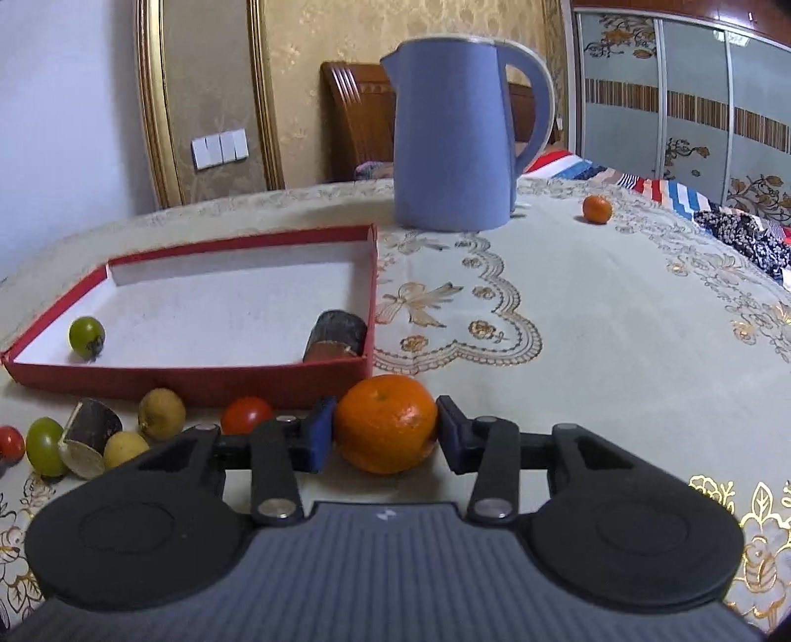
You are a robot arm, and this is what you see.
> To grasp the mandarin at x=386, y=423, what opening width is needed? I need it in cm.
Approx. 3.5 centimeters
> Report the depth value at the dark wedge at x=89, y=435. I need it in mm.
Approx. 135 millimeters
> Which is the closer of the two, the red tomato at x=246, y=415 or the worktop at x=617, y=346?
The red tomato
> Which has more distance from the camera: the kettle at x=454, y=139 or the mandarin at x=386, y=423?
The kettle
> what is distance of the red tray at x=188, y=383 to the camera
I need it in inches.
Approx. 6.9 inches
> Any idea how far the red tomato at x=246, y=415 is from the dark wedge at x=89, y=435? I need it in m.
Approx. 0.090 meters
